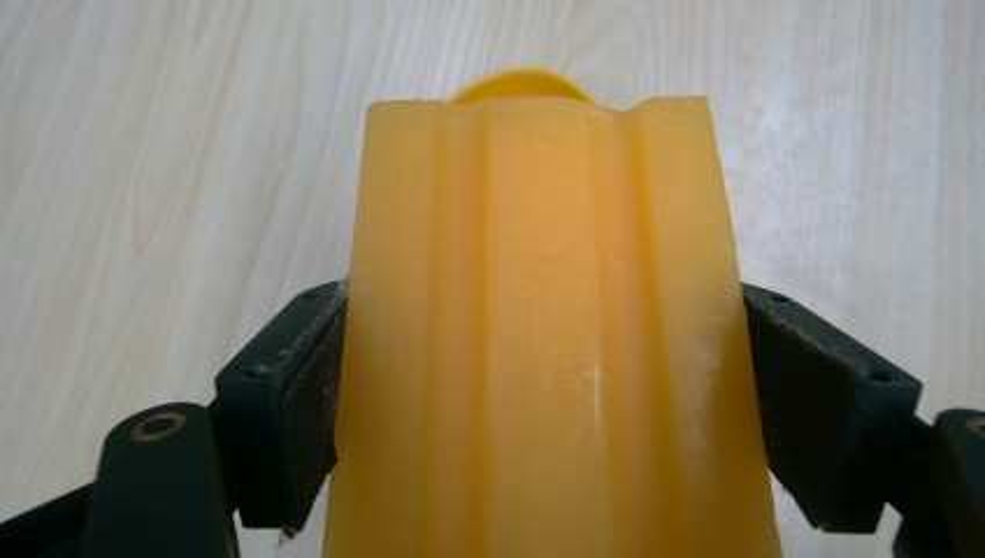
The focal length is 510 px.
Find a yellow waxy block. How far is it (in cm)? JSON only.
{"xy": [549, 424], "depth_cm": 7.7}
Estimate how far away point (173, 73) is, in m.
0.223
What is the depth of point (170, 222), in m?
0.211
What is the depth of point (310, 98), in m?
0.217
